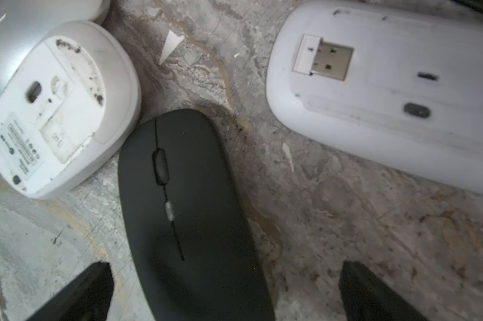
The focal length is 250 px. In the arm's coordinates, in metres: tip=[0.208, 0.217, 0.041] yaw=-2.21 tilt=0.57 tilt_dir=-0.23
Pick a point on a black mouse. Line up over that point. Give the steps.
Black mouse: at (196, 262)
Spot straight below the gripper: (238, 260)
Error right in the image ≈ -0.018 m
Error up in the image ≈ -0.002 m
Image right, in the arm's axes = (cos(yaw), sin(yaw)) = (cos(-2.21), sin(-2.21)) = (-0.597, -0.803)
Image up, in the arm's axes = (-sin(yaw), cos(yaw)) = (0.803, -0.597)
Move = error right · image right + error up · image up = -0.018 · (-0.597, -0.803) + (-0.002) · (0.803, -0.597) = (0.009, 0.016) m
New position = tip + move = (0.208, 0.217) + (0.009, 0.016) = (0.217, 0.233) m
Distance to move = √(0.009² + 0.016²) = 0.018 m
Lined up before moving (within 0.02 m)? 0.018 < 0.02, so yes
